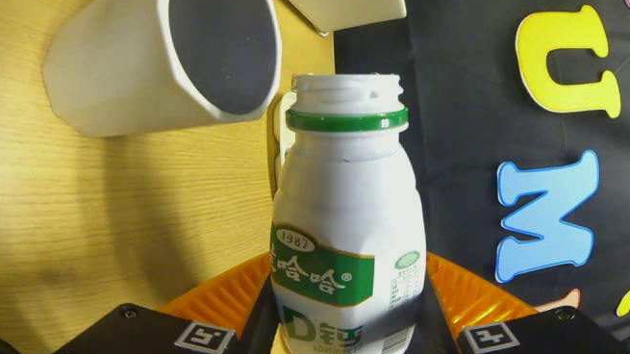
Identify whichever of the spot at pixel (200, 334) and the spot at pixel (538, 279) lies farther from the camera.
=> the spot at pixel (538, 279)
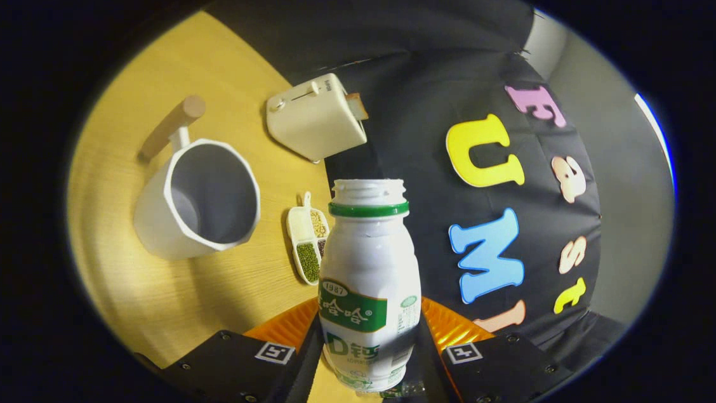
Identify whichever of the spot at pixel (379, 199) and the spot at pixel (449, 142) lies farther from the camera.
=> the spot at pixel (449, 142)
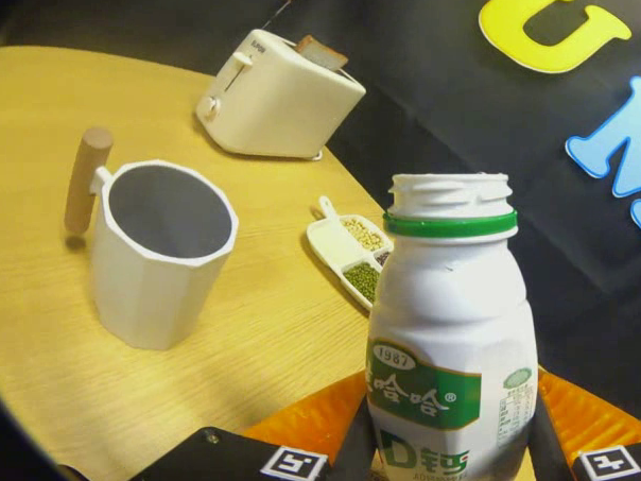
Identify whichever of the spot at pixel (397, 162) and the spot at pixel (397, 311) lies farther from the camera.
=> the spot at pixel (397, 162)
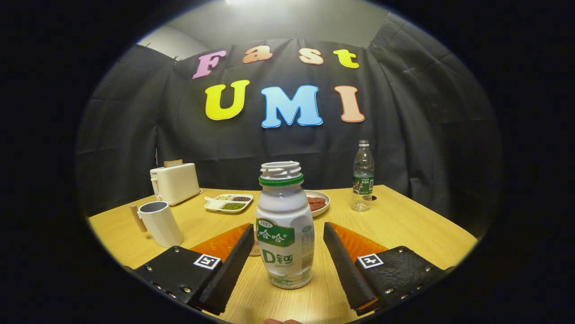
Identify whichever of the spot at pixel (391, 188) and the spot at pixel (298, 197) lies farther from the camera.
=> the spot at pixel (391, 188)
